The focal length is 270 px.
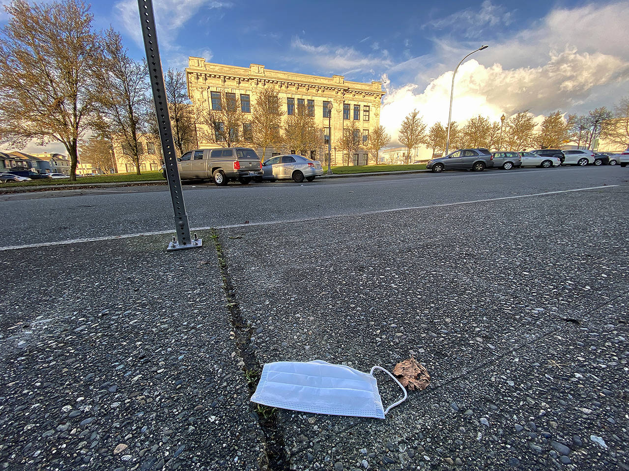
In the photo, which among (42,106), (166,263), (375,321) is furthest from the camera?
(42,106)

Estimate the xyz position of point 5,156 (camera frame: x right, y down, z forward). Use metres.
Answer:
(-73.18, -18.77, 63.84)

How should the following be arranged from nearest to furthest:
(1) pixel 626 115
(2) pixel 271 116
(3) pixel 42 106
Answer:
1. (3) pixel 42 106
2. (2) pixel 271 116
3. (1) pixel 626 115

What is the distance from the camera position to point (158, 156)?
1786 inches

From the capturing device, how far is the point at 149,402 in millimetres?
985

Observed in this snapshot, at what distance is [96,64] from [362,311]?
2418cm

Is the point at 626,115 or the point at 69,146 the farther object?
the point at 626,115

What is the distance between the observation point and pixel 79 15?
54.0ft

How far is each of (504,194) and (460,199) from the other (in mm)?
1595

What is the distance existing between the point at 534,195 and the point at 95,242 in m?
7.84

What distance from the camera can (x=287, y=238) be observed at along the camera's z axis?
3078mm

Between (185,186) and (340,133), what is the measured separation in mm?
36871

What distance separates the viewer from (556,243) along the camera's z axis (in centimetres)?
267

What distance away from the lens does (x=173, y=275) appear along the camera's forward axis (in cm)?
209

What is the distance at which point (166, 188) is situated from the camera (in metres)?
11.5

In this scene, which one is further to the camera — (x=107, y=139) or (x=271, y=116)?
(x=271, y=116)

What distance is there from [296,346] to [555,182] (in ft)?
35.1

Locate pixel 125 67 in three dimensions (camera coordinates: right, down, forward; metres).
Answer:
(-13.92, -12.33, 19.83)

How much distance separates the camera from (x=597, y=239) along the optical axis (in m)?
2.71

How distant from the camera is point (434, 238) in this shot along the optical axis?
9.62ft

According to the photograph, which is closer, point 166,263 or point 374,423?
point 374,423

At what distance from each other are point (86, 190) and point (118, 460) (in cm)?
1534

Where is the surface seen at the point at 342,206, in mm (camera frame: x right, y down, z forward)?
(544, -553, 5191)
